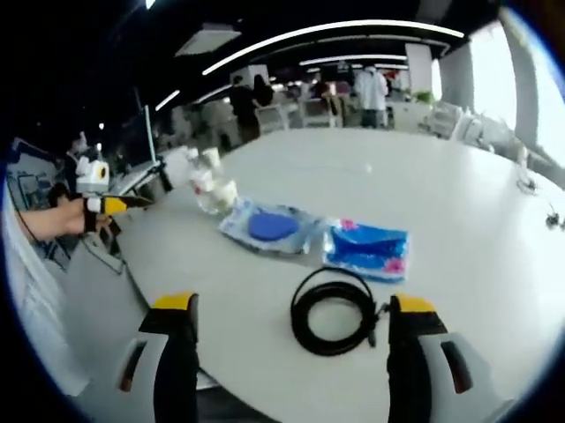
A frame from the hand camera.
Which of pixel (342, 196) and pixel (380, 104) is at the greater distance from the camera?
pixel (380, 104)
What distance separates pixel (367, 121) from the camera? Answer in metres.
2.41 m
I need to know if pixel (329, 292) is closer than 0.4 m to the camera.
yes
I'd like the distance from the camera to pixel (248, 136). Answer in metres.
3.44 m
